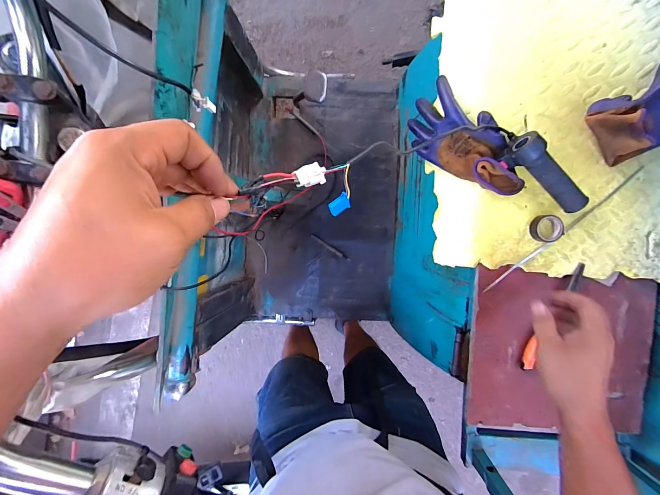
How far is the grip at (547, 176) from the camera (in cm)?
48.2
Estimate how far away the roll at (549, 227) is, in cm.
50.4
